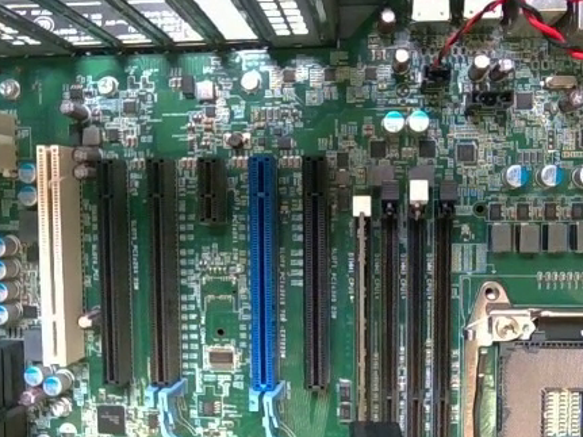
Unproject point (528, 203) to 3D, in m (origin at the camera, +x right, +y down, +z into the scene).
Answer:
(0.090, -0.006, 0.195)

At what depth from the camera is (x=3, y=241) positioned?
8.63 inches

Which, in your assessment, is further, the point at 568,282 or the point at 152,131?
the point at 152,131

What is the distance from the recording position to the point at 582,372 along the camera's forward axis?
0.628 ft

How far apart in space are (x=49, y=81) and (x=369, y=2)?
0.432 ft

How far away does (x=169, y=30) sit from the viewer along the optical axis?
0.659ft

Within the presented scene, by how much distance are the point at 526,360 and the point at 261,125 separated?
0.14 m

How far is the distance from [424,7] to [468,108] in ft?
0.13

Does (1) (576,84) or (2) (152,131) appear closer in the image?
(1) (576,84)

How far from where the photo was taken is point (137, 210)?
0.22 meters

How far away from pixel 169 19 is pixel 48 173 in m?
0.07

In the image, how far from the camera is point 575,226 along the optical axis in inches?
7.45

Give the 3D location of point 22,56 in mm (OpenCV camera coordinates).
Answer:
(-107, -65, 224)

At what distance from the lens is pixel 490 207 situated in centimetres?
19.7

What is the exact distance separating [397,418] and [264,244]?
86 mm

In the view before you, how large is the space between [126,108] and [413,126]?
0.372ft

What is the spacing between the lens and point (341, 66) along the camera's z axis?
0.678ft

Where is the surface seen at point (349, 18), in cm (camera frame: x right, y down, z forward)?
(2.3, -7.7, 20.5)

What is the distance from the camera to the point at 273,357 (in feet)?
0.68

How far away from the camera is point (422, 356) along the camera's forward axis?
0.663 feet
